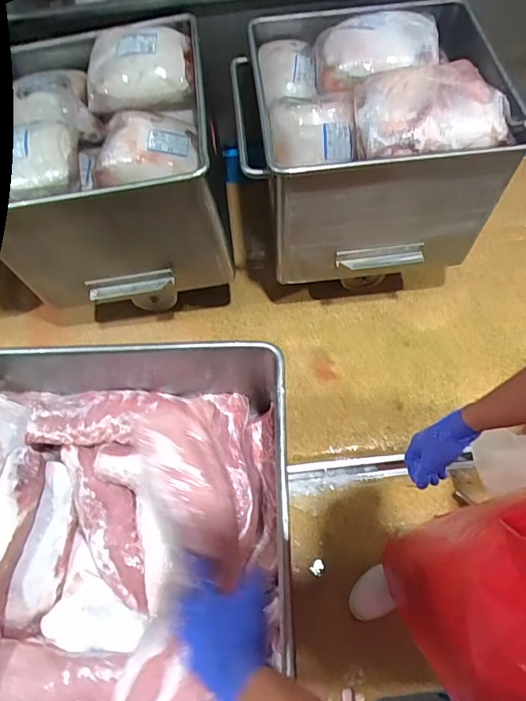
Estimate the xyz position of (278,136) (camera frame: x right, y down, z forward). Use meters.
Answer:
(0.039, -0.542, 1.170)

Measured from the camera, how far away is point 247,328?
1606 millimetres

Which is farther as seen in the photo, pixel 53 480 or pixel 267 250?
pixel 267 250

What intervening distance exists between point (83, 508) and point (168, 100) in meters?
1.066

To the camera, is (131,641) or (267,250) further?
(267,250)

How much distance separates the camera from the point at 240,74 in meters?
1.341

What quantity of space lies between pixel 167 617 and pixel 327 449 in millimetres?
915

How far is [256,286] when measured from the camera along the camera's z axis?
5.520 feet

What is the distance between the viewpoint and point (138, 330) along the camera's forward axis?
5.326 feet

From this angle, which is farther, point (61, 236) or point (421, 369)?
point (421, 369)

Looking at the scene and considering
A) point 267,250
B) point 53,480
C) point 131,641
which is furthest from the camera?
point 267,250

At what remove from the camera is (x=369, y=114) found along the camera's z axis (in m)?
1.073

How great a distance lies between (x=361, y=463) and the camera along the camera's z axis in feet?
4.589

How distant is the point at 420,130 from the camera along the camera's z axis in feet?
3.444

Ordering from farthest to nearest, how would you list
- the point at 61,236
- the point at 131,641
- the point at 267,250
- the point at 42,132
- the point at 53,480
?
the point at 267,250 → the point at 61,236 → the point at 42,132 → the point at 53,480 → the point at 131,641

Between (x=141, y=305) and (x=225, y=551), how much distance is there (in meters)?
1.190

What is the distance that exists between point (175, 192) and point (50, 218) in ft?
1.138

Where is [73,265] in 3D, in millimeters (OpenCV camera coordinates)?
(-538, -243, 1310)

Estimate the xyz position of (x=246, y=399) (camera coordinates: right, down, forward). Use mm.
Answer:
(-39, 112, 1055)

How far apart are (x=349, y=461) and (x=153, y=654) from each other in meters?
0.938

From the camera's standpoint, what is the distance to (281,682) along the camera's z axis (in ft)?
1.218

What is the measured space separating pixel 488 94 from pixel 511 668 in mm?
1103

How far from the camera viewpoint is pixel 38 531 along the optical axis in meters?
0.895
